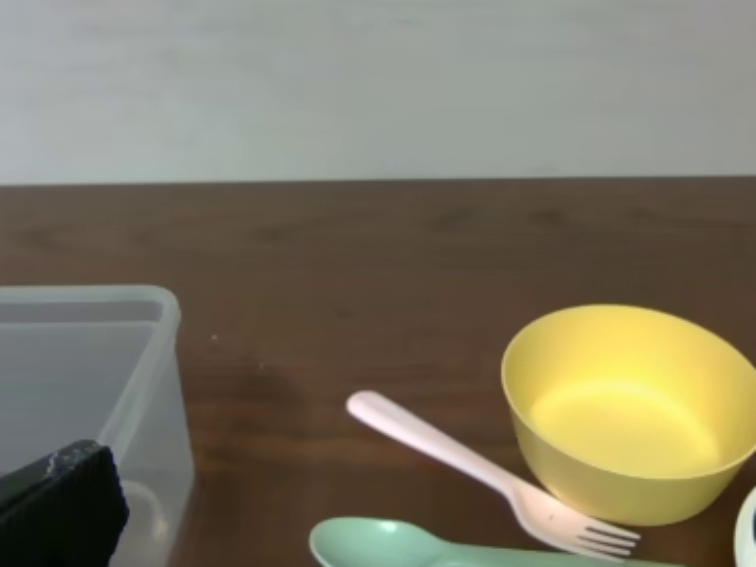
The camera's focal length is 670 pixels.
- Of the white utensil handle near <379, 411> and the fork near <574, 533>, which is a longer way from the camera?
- The more distant is the white utensil handle.
